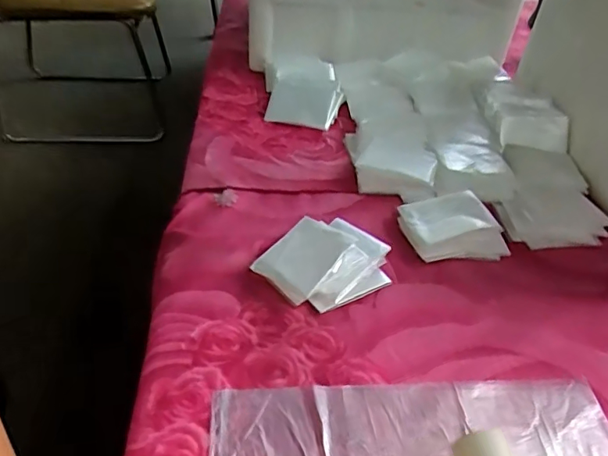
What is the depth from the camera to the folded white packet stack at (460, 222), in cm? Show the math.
Edge pixels: (399, 226), (501, 227)
Actual size parallel to the image plane ~ 10.5 cm
Size in the image = sqrt((501 - 399)**2 + (227 - 226)**2) = 102 px
Focal length ~ 520 px
Distance = focal length * actual size / size in the image = 520 * 10.5 / 102 = 53.5 cm
